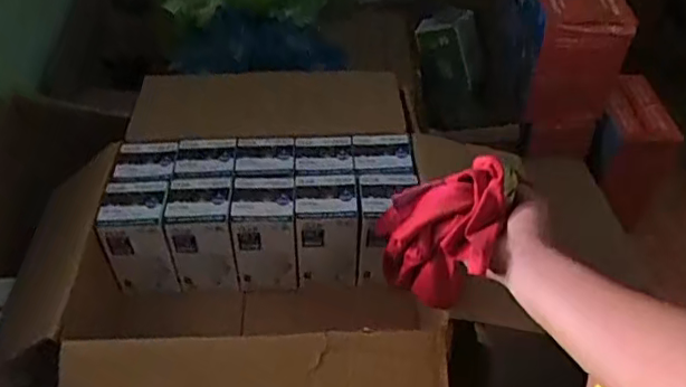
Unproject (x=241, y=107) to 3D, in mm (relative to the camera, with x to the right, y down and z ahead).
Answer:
(-184, -156, 1176)

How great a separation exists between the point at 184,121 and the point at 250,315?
0.434 metres

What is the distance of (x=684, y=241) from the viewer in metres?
1.522

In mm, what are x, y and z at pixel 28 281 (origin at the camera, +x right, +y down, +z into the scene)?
(-444, 124, 911)

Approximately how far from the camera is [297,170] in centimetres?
91.9

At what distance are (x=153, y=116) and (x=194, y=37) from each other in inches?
8.60

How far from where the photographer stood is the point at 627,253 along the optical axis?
59.95 inches

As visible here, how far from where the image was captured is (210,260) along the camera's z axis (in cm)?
89.8

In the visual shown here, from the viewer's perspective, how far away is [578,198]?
1.354 m

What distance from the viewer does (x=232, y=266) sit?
0.908 metres

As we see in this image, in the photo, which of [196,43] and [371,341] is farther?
[196,43]

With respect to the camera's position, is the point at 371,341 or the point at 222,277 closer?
the point at 371,341

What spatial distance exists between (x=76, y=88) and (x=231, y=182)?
604mm

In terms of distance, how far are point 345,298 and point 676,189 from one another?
859 mm

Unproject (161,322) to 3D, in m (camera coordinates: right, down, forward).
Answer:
(-0.264, 0.187, 0.937)

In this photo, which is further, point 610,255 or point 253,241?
point 610,255

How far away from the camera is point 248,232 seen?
86.5cm

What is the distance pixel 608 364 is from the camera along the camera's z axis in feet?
1.593

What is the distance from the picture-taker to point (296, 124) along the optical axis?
1221 millimetres

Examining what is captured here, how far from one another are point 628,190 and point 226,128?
843 millimetres

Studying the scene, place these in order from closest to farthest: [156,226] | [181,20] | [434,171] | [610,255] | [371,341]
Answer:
[371,341]
[156,226]
[434,171]
[181,20]
[610,255]

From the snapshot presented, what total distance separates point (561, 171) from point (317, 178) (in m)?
0.619

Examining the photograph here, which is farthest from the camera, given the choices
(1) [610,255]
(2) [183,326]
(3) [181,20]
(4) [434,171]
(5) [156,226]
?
(1) [610,255]
